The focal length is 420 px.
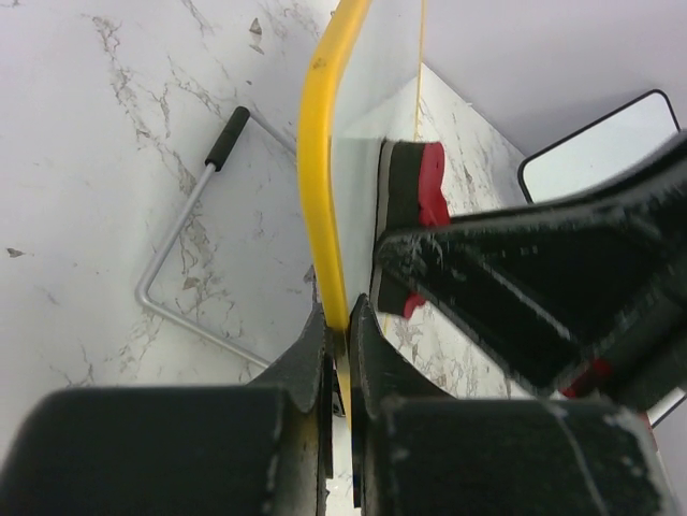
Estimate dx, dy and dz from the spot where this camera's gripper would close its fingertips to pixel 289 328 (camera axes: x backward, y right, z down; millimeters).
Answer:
(-104, -34, 23)

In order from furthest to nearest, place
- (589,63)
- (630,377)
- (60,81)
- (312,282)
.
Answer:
(589,63) → (312,282) → (60,81) → (630,377)

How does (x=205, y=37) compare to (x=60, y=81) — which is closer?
(x=60, y=81)

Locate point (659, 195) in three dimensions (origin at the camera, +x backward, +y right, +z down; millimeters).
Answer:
(-118, 88, -18)

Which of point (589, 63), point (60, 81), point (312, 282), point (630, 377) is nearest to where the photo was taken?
point (630, 377)

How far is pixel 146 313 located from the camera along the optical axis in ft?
0.649

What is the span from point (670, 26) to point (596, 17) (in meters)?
0.097

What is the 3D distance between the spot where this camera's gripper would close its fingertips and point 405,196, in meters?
0.049

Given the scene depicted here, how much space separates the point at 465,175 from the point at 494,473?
517 mm

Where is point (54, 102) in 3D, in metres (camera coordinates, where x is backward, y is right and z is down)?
(-0.200, -0.142, -0.075)

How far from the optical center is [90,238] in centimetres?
19.1

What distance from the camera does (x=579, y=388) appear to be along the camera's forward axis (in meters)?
0.141

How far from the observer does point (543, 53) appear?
0.537m

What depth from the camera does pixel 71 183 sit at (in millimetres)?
193

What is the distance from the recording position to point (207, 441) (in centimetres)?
3.2

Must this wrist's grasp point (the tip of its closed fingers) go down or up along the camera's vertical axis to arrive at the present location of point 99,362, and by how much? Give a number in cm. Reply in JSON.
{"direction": "down", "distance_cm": 2.5}

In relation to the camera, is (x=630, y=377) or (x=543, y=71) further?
(x=543, y=71)

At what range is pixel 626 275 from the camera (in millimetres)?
130

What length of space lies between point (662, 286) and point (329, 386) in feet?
0.345

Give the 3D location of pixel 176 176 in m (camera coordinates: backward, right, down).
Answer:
(-0.233, -0.096, -0.046)

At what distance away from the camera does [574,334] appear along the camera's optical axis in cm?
13.6

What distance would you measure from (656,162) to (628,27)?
1.595 ft

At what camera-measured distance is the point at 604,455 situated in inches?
1.23

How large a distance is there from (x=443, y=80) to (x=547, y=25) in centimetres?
13.7

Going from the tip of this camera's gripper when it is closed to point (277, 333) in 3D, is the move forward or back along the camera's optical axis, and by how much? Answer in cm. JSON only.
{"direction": "forward", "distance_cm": 9.7}

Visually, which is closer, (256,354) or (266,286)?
(256,354)

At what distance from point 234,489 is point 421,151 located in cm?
14.1
